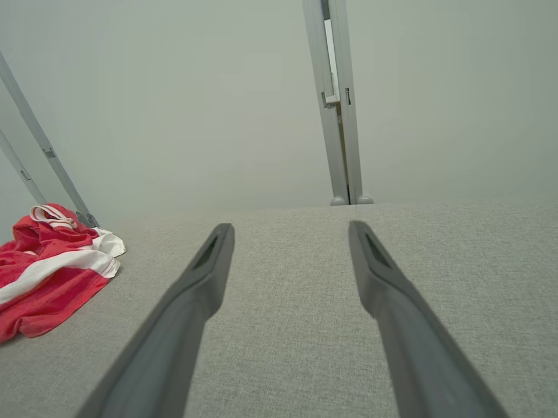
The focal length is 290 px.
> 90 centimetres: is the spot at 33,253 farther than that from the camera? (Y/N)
N
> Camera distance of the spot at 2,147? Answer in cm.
90.8
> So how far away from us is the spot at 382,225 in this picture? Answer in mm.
372
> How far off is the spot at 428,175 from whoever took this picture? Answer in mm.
660
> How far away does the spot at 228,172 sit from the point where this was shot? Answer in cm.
83.1
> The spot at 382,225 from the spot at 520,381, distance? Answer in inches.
8.5
